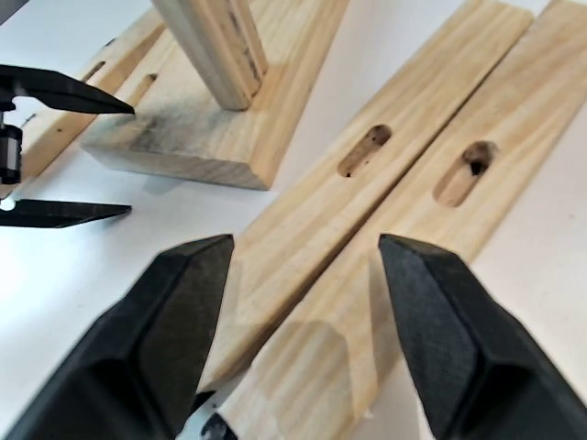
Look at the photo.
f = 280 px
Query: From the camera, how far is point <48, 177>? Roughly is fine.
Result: 23 centimeters.
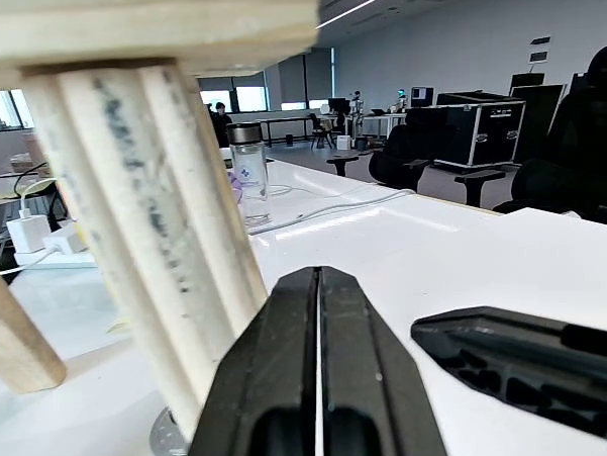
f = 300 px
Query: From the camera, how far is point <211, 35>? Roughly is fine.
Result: 8 centimeters.
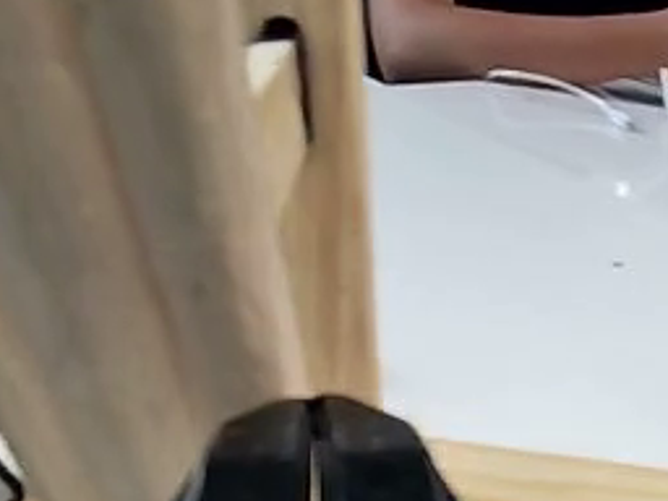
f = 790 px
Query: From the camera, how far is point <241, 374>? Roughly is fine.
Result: 10 centimeters.
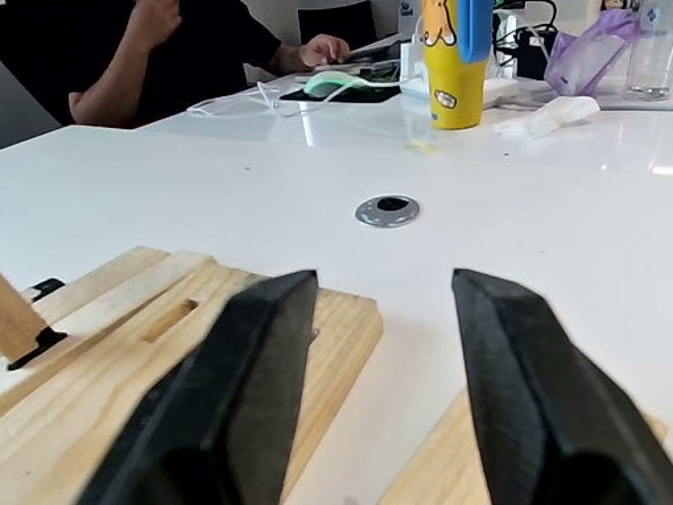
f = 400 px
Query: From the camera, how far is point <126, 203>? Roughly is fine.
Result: 46 centimeters.
